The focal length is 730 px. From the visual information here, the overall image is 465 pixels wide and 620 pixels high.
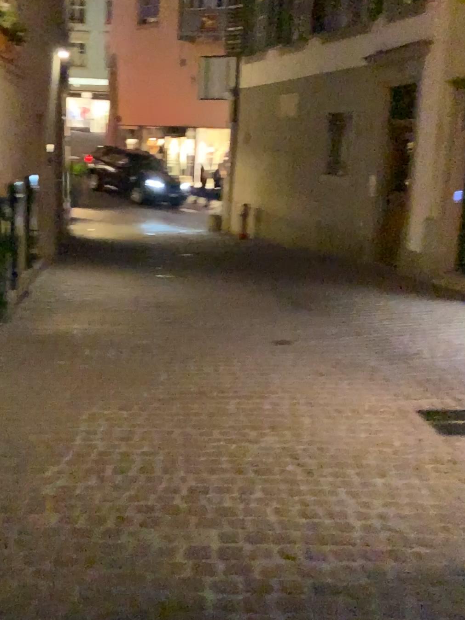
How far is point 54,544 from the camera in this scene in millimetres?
2690

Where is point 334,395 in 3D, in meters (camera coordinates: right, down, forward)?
(0.66, 0.56, 4.80)

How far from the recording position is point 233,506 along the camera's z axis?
314 cm

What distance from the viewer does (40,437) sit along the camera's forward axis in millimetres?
3761

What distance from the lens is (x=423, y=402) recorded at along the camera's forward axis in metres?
4.79

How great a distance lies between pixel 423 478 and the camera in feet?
11.7

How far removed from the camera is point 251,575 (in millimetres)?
2608

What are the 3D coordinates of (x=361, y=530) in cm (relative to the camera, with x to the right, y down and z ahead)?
(52, 89, 300)

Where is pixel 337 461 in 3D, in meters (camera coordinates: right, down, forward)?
(0.53, 0.76, 3.72)

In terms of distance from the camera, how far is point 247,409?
14.5ft

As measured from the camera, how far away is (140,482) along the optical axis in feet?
10.8

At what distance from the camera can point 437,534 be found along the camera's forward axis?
3.02m
